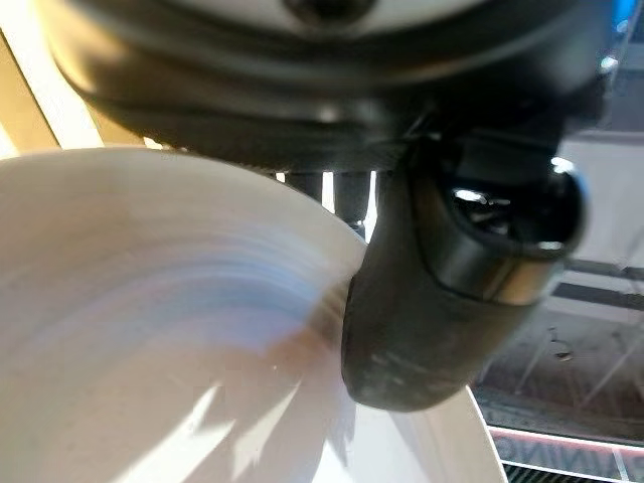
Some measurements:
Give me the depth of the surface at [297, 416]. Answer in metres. 0.103m
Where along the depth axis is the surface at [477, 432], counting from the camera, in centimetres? 10.1cm
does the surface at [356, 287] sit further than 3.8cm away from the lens yes
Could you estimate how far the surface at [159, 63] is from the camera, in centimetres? 4.9cm
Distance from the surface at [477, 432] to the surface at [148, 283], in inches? 4.5in
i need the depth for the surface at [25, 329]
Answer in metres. 0.078m
